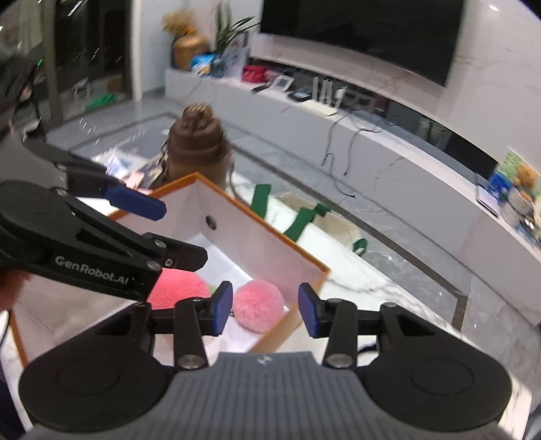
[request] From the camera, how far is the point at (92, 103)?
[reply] 200.0 centimeters
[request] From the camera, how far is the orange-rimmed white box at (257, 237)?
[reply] 29.0 centimeters
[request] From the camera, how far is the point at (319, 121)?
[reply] 123.7 centimeters
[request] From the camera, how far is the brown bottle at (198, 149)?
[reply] 37.9 centimeters
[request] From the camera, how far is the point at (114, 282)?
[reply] 8.8 centimeters
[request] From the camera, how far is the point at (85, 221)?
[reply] 9.7 centimeters
